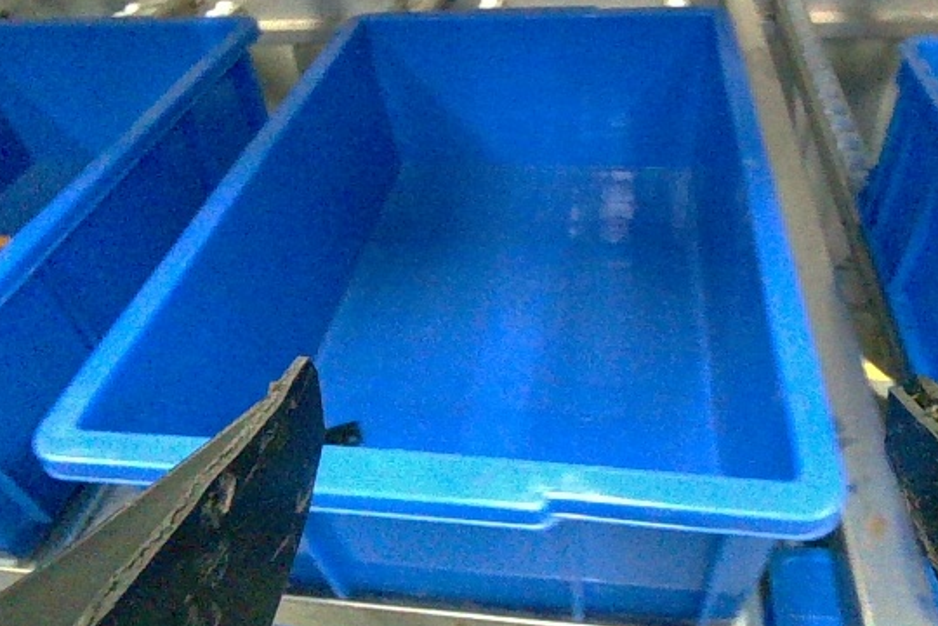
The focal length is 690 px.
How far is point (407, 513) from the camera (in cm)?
27.3
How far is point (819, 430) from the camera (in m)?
0.291
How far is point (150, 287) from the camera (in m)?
0.385
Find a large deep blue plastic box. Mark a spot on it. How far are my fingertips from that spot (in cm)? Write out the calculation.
Where the fingertips would meet: pixel (598, 398), depth ≈ 10.0 cm
Large deep blue plastic box: pixel (511, 225), depth ≈ 68.9 cm
Forward = object depth − fingertip depth = 68.9 − 10.0 = 58.9 cm
Right of the fingertips ≈ -4.0 cm
Down from the fingertips ≈ -4.0 cm
Distance = √(forward² + right² + down²) = √(58.9² + (-4.0)² + (-4.0)²) = 59.2 cm
